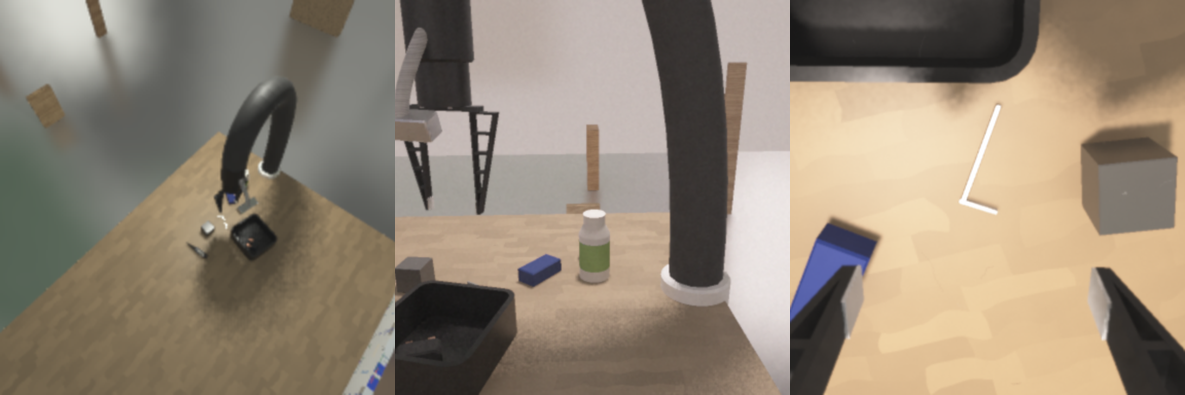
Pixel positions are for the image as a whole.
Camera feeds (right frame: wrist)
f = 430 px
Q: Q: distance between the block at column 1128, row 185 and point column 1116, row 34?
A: 2.9 in
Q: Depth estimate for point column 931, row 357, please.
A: 11.0 in
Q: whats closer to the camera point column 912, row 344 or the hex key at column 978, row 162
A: the hex key at column 978, row 162
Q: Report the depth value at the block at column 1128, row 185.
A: 7.8 in
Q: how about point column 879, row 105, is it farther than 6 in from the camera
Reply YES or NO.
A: YES
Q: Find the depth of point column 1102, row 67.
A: 8.4 in
